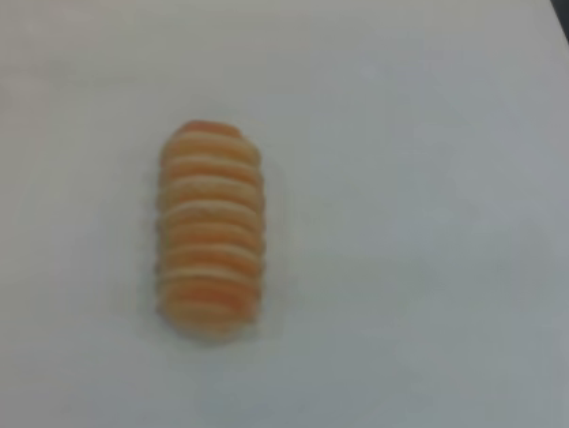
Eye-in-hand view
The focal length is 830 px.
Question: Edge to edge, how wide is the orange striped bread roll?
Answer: about 6.0 centimetres

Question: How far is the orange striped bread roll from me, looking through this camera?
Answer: about 47.6 centimetres

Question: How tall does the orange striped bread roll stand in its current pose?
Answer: about 4.2 centimetres

